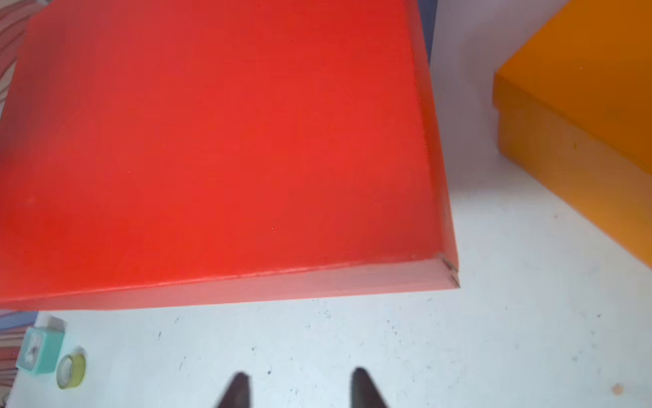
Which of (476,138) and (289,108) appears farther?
(476,138)

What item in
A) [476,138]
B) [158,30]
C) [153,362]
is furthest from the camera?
[153,362]

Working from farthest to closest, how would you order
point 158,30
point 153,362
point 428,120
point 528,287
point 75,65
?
point 153,362 > point 528,287 > point 75,65 > point 158,30 > point 428,120

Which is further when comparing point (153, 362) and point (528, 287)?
point (153, 362)

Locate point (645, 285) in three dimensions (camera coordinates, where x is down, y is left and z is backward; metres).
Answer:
(0.056, -0.236, -0.265)

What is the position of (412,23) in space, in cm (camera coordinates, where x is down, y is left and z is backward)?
(-6.6, -3.3, -13.2)

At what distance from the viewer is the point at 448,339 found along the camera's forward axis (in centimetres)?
30.5

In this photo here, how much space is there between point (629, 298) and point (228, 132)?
310 millimetres

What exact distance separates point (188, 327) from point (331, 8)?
40.9 centimetres

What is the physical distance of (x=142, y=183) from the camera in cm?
16.2

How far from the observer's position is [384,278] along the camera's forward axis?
13.2 centimetres

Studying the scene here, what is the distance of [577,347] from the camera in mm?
269

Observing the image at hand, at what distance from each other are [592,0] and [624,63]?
5.1cm

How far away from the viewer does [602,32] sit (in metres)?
0.221

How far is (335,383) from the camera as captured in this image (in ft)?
1.089

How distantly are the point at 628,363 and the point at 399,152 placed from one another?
26.8cm

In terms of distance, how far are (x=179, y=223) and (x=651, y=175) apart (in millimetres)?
243

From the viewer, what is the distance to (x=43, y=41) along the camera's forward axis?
0.861 ft

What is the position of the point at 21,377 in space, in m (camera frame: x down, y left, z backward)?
(0.278, 0.525, -0.542)

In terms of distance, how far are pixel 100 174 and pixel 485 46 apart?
0.391m

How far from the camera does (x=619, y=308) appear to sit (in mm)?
267

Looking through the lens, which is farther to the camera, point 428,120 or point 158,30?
point 158,30

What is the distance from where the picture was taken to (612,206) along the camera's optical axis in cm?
24.2
